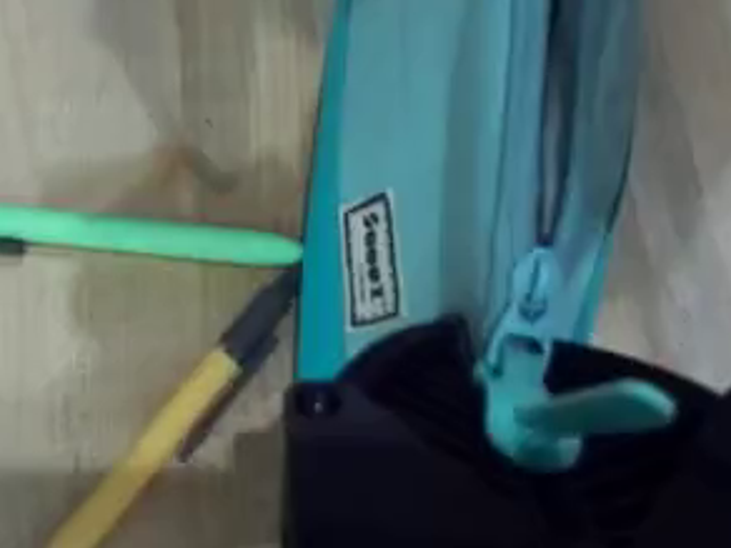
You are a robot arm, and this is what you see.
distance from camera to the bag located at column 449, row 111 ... 8.1 in
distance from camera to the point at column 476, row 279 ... 7.6 in
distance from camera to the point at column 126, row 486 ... 9.4 in
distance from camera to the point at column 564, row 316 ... 7.4 in
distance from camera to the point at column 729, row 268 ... 11.6 in
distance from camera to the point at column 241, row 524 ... 9.7 in
